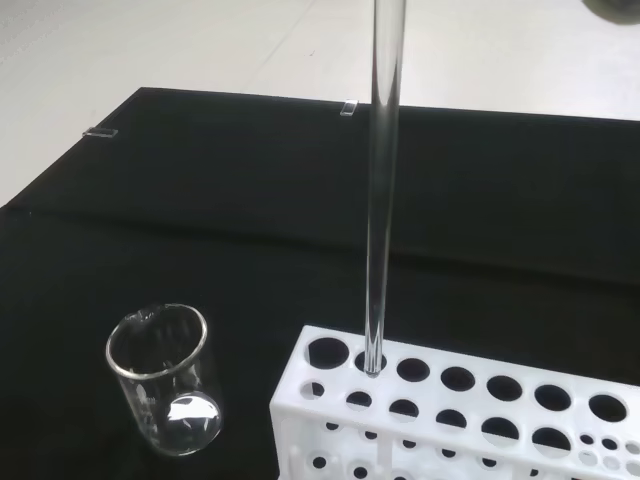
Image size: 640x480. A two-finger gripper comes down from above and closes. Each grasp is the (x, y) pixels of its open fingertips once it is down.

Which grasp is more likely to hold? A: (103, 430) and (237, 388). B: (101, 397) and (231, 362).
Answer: B

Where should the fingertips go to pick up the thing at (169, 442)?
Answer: [[100, 388], [226, 341]]

